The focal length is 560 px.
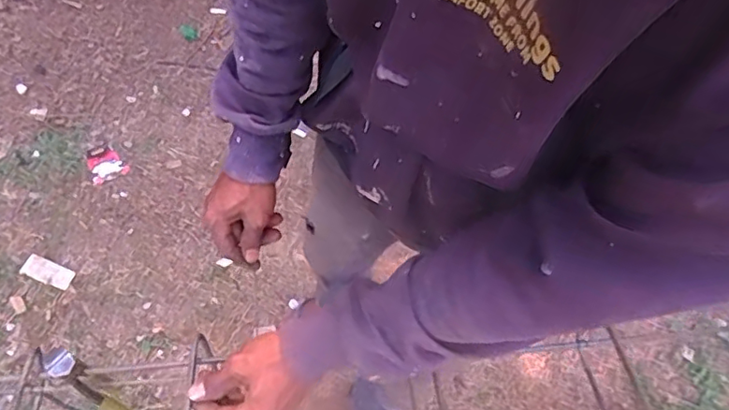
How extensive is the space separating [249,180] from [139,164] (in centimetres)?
103.2

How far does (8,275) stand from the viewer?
125.2cm

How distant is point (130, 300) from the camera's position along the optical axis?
1274 millimetres

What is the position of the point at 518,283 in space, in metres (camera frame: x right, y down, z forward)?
(0.100, 0.051, 0.377)

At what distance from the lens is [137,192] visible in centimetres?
141.1

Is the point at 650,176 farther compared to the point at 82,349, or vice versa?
the point at 82,349

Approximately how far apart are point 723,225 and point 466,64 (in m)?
0.150

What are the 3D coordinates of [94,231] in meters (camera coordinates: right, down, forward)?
(-0.658, 0.065, 1.333)

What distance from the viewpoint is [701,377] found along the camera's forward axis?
4.674 ft

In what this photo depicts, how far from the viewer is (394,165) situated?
507mm

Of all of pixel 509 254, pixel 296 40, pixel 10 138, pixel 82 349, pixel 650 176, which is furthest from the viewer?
pixel 10 138

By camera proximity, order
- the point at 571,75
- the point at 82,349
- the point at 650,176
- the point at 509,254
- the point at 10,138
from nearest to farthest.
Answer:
the point at 571,75, the point at 650,176, the point at 509,254, the point at 82,349, the point at 10,138

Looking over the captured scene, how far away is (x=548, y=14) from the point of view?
254mm

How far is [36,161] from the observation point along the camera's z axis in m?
1.404

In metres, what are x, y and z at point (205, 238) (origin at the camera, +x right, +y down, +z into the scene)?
(-0.394, 0.082, 1.372)

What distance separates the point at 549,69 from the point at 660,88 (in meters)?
0.065

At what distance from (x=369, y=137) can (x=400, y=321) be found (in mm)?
189

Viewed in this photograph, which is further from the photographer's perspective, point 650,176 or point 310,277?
point 310,277

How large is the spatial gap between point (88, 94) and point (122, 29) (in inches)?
10.91

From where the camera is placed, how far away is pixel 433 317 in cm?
40.8

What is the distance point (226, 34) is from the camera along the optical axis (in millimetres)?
1765

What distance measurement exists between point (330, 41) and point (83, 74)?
4.384 ft

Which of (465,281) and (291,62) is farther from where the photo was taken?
(291,62)
